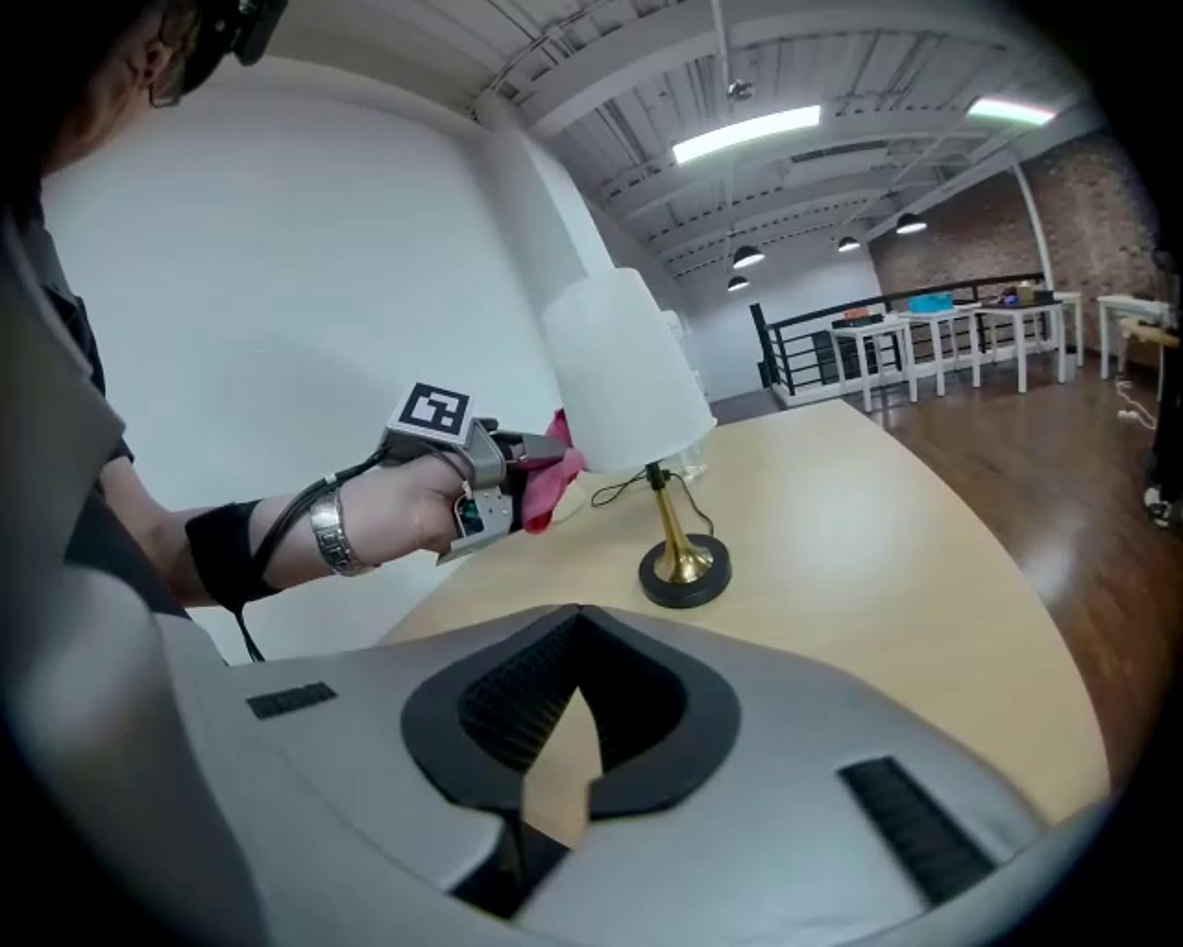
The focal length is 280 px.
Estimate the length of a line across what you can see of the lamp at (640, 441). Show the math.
Actual size ≈ 13.0 cm
Opposite edges: (588, 467), (708, 410)
Size in pixels = √((708 − 588)² + (467 − 410)²) = 133 px
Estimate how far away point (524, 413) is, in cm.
103.4
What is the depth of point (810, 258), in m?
3.544
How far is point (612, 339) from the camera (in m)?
0.229
